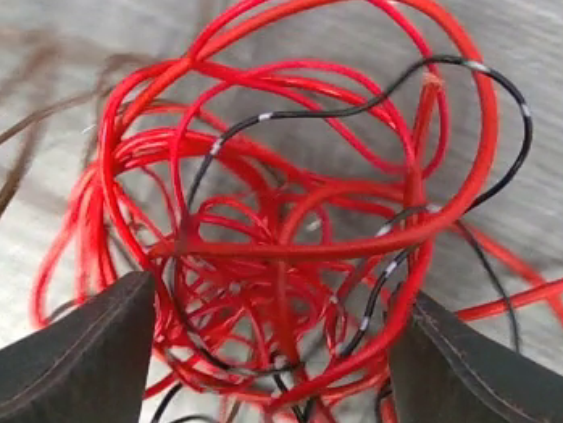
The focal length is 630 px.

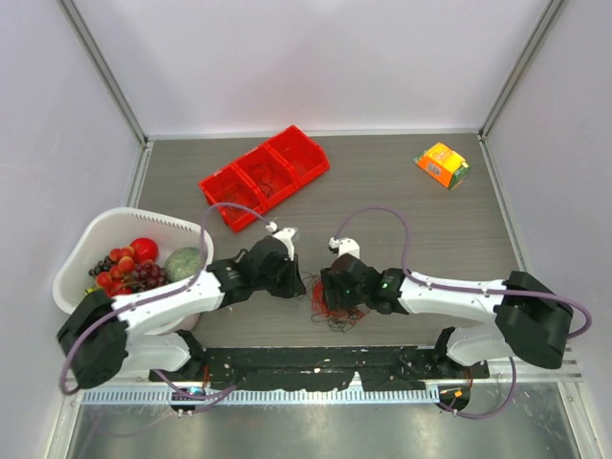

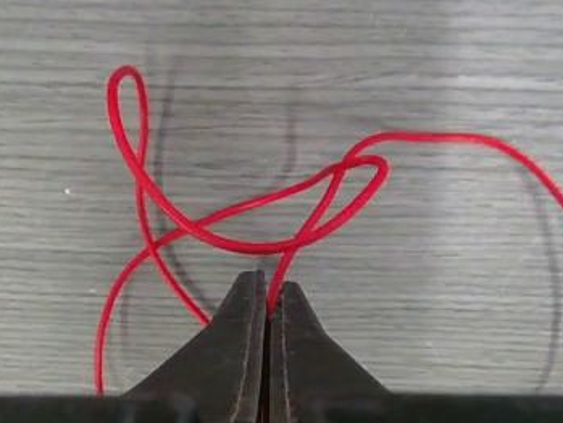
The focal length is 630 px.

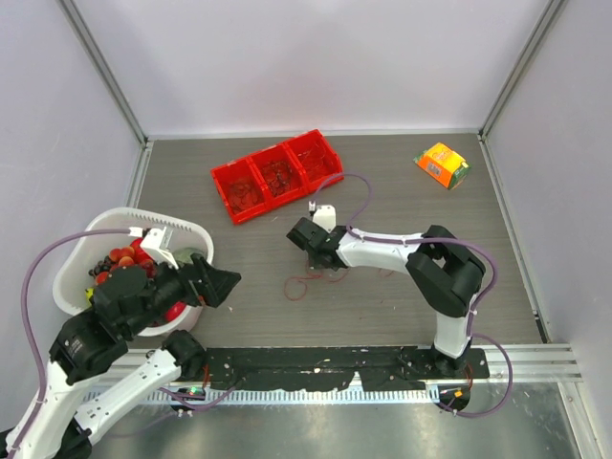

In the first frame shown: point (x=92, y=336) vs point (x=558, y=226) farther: Point (x=558, y=226).
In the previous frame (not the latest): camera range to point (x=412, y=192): 15.1cm.
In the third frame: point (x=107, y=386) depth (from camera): 16.5cm.
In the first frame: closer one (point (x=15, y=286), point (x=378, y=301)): Point (x=378, y=301).
